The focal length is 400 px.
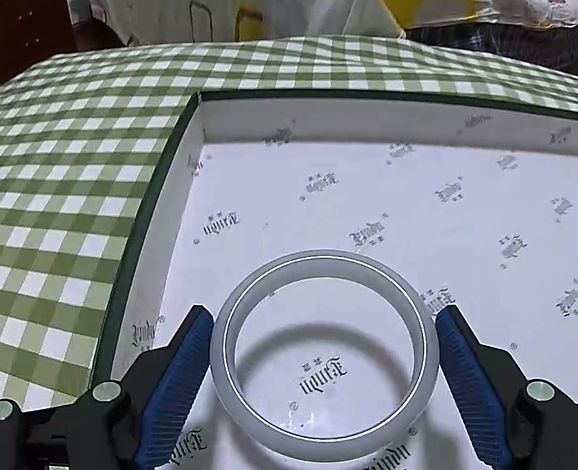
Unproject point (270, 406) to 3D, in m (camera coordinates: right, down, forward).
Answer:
(-0.008, 0.063, 0.135)

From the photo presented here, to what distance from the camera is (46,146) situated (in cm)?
25.2

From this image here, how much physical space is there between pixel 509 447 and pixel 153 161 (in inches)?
9.16

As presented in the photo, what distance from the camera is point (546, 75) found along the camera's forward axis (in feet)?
1.257

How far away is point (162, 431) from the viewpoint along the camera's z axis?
0.073m

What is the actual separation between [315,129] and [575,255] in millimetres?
171

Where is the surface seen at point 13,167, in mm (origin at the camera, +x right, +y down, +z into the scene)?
(-207, -46, 239)

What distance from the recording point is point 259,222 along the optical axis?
196mm

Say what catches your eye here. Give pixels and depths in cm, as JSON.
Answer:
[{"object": "dark nightstand", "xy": [28, 15], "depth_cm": 135.0}]

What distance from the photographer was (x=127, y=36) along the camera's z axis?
1.135 m

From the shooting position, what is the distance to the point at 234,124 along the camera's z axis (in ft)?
0.770

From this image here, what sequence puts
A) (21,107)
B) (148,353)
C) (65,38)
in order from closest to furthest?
(148,353) → (21,107) → (65,38)

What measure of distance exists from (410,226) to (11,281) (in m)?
0.213

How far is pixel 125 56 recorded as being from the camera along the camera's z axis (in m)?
0.405

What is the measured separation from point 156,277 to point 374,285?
9.2cm

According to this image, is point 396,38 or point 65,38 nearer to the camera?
point 396,38

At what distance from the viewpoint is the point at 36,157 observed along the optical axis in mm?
244

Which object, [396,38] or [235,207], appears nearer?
[235,207]
